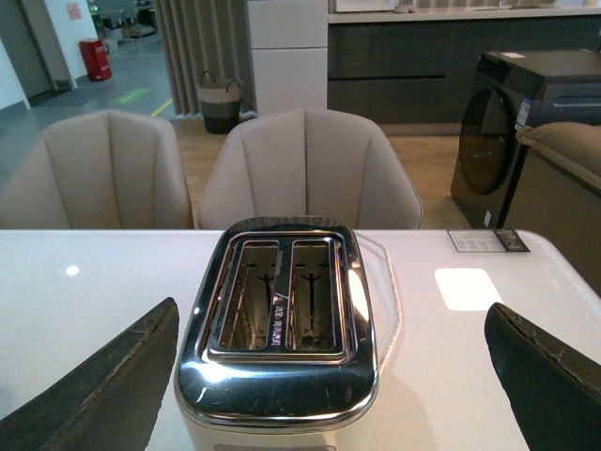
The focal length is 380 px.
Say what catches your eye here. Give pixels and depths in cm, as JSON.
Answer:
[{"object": "toaster", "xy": [283, 324], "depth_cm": 30.5}, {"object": "flat card", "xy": [488, 241], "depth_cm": 72.0}]

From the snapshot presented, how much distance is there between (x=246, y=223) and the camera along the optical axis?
17.13 inches

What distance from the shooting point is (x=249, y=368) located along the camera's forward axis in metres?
0.270

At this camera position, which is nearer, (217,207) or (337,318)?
(337,318)

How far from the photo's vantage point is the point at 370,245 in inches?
28.37

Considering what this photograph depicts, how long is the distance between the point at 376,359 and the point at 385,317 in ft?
0.965

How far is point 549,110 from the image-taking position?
1.502 metres

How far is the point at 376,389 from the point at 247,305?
171 millimetres

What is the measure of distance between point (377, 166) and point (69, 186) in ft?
2.539

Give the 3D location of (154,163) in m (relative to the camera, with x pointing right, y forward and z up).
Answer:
(-0.356, 0.908, 0.163)

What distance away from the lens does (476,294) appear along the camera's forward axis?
60.2 centimetres

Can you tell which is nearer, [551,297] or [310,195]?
[551,297]

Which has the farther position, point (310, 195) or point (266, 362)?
point (310, 195)

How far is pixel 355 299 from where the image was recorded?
0.326 meters

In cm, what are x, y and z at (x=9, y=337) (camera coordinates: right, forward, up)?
(-42.8, 54.6, -15.9)

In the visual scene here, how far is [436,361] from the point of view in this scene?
0.496m

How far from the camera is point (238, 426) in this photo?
0.788ft

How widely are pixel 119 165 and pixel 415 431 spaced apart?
0.880 metres
